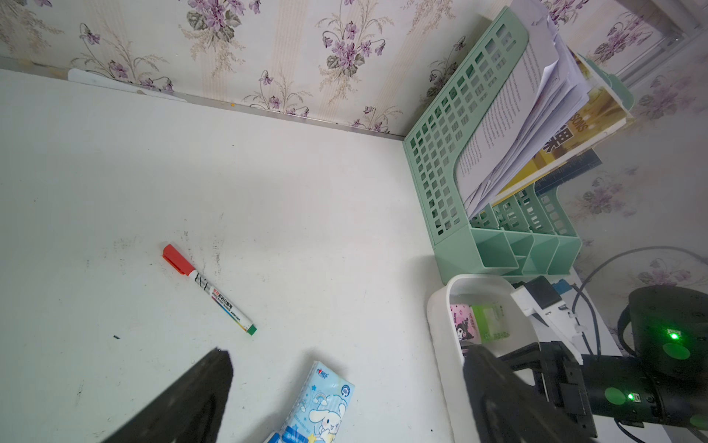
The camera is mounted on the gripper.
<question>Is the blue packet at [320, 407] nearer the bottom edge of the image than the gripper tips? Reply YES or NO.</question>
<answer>YES</answer>
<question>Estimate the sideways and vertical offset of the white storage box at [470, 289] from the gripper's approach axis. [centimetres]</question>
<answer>20.4 centimetres right and 20.2 centimetres down</answer>
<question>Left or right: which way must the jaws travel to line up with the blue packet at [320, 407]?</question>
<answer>left</answer>
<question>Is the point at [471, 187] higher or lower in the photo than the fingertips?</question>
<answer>higher</answer>
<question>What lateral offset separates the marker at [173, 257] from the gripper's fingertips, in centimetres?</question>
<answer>20.9 centimetres left</answer>
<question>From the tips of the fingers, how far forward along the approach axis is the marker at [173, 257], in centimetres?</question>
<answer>about 18.2 centimetres</answer>
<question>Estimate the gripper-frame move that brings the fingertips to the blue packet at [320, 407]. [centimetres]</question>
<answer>3.1 centimetres left, 20.5 centimetres down and 9.2 centimetres forward</answer>
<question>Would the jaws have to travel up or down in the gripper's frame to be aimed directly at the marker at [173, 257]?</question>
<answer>down</answer>
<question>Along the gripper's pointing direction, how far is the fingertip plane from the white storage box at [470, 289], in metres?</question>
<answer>about 0.260 metres</answer>
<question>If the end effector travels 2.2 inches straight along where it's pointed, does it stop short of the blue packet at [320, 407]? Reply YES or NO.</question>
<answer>YES</answer>
